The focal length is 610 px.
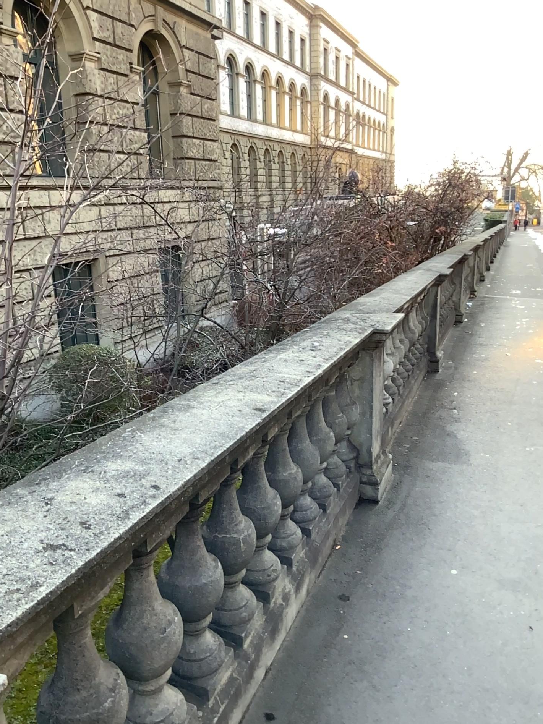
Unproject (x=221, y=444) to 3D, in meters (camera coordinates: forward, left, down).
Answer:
(1.57, 0.13, 0.21)

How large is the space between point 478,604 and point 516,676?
1.35ft

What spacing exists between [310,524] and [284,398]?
1069 millimetres

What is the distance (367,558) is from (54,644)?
195 cm

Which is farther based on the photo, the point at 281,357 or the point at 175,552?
the point at 281,357

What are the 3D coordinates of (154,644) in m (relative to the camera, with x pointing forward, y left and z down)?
(1.58, 0.30, 0.73)

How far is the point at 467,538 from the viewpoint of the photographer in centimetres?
312

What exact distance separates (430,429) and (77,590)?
390cm

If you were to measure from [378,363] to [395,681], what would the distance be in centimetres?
180

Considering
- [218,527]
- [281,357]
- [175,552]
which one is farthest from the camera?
[281,357]

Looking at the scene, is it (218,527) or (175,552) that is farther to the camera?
(218,527)

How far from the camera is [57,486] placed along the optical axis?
4.19ft

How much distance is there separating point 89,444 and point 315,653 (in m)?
1.31

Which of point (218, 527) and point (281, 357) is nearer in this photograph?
point (218, 527)

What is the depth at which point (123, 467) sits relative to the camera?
1.37 m

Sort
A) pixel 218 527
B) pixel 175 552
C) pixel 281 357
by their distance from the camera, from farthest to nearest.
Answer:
1. pixel 281 357
2. pixel 218 527
3. pixel 175 552

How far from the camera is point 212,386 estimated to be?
2.04 metres

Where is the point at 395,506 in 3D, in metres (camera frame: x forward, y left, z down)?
(3.46, -0.71, 0.83)

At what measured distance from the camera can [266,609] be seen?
2.28 metres

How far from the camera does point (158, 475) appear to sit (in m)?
1.35

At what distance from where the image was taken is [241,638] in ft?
6.82

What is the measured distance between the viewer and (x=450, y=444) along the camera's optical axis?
14.4 ft

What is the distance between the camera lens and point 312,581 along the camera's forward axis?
2.72m
